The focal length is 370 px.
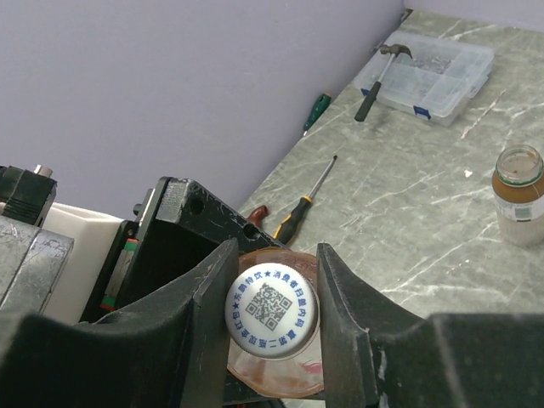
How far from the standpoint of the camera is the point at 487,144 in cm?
53.7

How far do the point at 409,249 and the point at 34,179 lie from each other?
50.4 centimetres

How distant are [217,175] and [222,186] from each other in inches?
1.15

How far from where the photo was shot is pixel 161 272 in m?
0.164

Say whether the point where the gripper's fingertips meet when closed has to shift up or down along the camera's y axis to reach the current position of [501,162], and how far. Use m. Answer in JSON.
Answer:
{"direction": "up", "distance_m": 0.060}

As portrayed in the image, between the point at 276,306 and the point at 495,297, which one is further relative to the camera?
the point at 495,297

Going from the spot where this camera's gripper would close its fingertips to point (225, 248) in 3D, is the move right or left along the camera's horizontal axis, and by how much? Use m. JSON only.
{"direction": "left", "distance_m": 0.019}

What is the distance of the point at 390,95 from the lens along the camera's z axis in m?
0.629

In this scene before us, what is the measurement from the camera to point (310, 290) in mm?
114

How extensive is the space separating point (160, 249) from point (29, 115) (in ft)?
1.541

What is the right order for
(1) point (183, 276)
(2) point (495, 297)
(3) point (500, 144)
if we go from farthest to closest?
(3) point (500, 144)
(2) point (495, 297)
(1) point (183, 276)

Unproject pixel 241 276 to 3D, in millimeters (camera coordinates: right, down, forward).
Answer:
(-9, 23, 118)

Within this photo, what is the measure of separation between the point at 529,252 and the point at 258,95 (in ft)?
1.654

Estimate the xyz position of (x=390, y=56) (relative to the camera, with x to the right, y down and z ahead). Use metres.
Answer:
(0.215, -0.267, 0.654)

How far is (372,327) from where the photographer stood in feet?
0.220

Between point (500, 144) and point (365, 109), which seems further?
point (365, 109)

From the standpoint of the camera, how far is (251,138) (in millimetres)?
732

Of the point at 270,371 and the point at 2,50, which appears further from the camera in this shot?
the point at 2,50

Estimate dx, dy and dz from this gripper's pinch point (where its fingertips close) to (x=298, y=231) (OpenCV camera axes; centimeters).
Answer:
(4.6, 3.1, 50.6)

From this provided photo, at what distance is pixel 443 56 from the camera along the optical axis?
0.607 m

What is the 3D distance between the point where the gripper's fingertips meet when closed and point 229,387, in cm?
7.4

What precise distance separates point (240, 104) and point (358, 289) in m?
0.629

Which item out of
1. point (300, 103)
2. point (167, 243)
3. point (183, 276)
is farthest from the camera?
point (300, 103)

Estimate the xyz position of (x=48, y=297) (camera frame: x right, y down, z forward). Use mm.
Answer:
(-64, 27, 109)

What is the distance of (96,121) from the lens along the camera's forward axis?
0.563m

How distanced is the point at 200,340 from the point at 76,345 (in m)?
0.046

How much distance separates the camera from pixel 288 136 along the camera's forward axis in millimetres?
780
